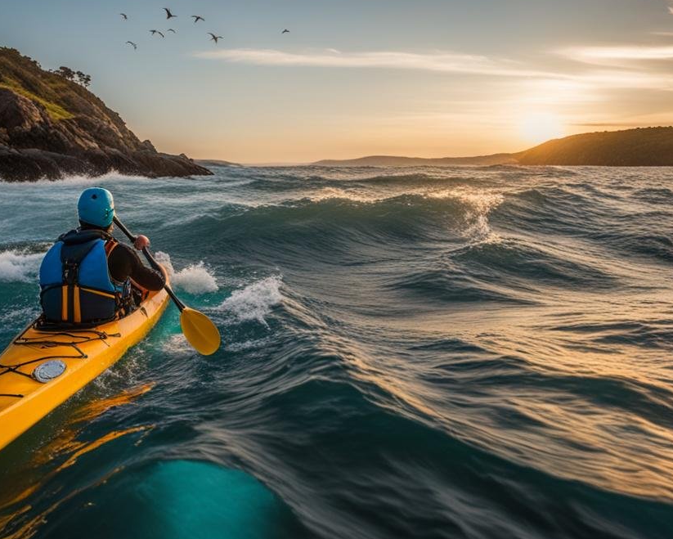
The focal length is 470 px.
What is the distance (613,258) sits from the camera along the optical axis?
13.9m

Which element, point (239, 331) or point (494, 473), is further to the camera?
point (239, 331)

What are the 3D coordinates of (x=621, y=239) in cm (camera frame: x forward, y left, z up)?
(1642, -975, 104)

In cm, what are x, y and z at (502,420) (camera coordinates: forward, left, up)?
(461, -159, -145)

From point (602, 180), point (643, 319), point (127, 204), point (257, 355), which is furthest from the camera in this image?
point (602, 180)

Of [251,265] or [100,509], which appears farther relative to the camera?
[251,265]

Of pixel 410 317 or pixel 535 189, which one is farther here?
pixel 535 189

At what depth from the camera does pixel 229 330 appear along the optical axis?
731 centimetres

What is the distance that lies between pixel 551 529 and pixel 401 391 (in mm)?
2062

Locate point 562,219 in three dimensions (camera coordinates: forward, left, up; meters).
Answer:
(20.53, -9.68, 2.15)

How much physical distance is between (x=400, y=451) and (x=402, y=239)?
13346 mm

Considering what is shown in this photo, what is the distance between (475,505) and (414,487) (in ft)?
1.43

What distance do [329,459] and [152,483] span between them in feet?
4.46

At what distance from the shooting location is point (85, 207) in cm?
541

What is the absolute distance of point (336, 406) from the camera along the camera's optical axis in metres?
4.66

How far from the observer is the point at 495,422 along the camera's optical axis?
15.0 feet

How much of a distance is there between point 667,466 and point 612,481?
64 cm

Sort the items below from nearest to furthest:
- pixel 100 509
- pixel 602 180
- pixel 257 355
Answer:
pixel 100 509 → pixel 257 355 → pixel 602 180

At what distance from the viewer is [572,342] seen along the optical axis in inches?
268

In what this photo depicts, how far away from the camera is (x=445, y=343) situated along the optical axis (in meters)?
6.80

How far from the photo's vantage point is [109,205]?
5542 millimetres

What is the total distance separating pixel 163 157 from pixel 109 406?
48.0m

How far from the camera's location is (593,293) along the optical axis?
33.4ft
